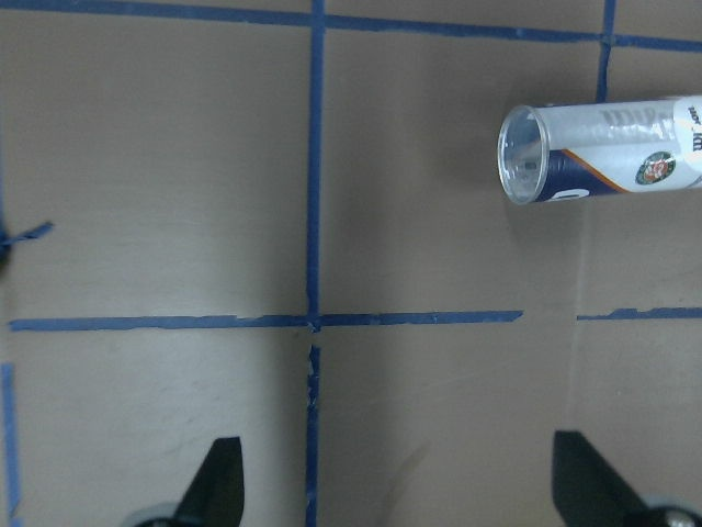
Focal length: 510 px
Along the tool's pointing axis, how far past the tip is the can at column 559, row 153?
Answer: Roughly 19.6 cm
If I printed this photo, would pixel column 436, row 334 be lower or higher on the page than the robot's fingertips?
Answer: Higher
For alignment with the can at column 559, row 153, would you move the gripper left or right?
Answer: Right
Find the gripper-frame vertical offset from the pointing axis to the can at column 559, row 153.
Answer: Up by 11.4 cm
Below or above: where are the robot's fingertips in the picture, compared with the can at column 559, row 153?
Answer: Below
